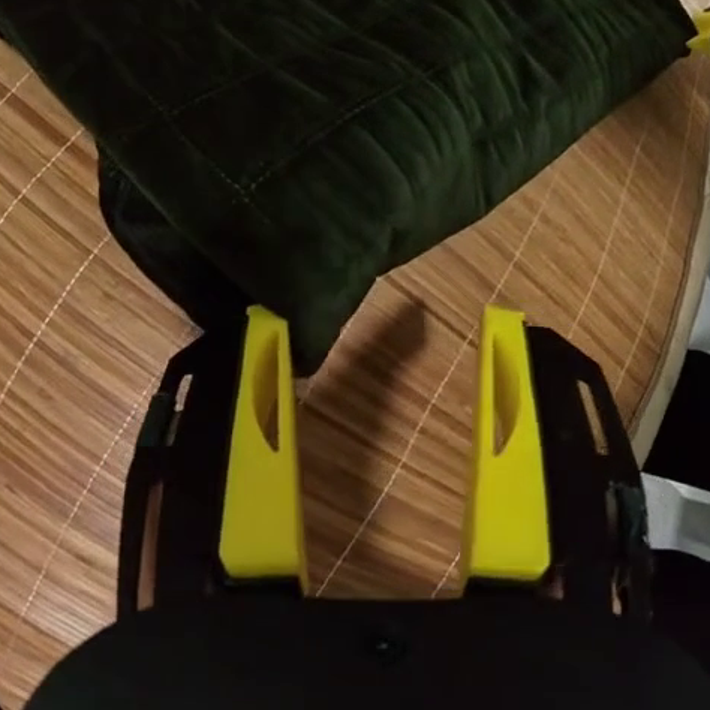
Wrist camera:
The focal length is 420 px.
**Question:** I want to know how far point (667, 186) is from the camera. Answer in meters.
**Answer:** About 0.349 meters from the camera.

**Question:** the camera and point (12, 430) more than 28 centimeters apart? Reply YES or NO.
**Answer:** NO.

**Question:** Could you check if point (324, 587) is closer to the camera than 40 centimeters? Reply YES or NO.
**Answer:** YES.

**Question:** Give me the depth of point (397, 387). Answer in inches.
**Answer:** 10.2 inches or so.

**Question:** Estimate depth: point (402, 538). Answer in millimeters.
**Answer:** Looks like 261 millimeters.

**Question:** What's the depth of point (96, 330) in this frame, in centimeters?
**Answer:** I'd estimate 20.6 centimeters.

